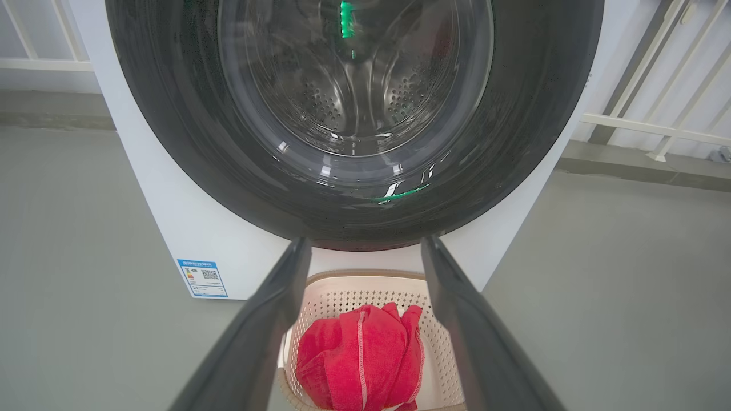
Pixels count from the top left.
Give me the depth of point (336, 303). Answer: ~52.0 centimetres
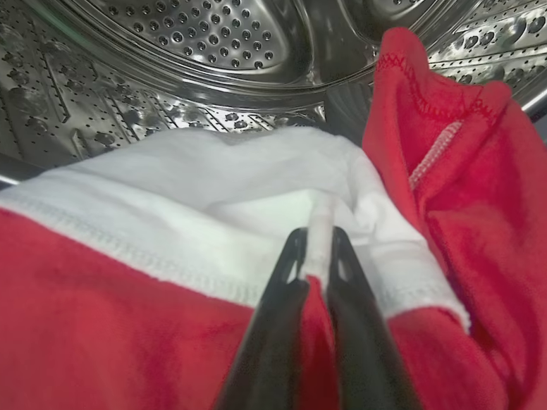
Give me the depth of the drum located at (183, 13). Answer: ~32.2 centimetres
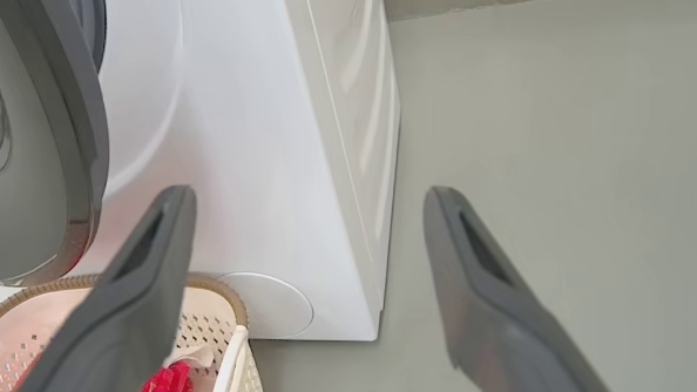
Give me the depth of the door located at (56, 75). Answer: ~29.4 centimetres
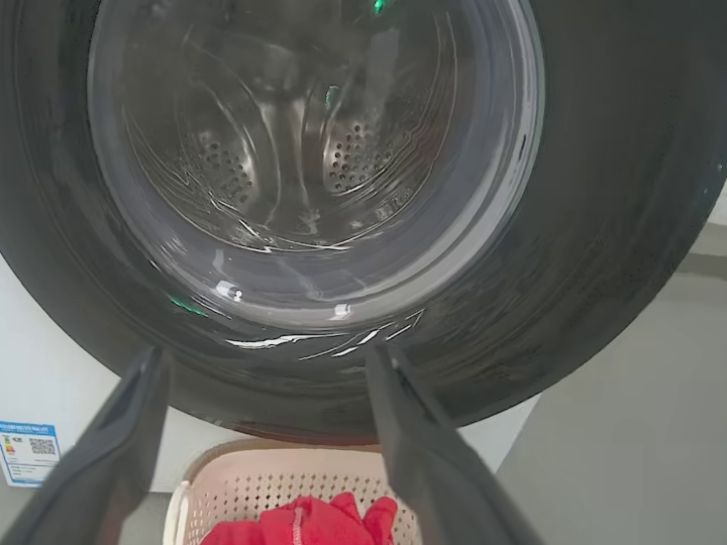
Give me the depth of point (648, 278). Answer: ~35.3 centimetres
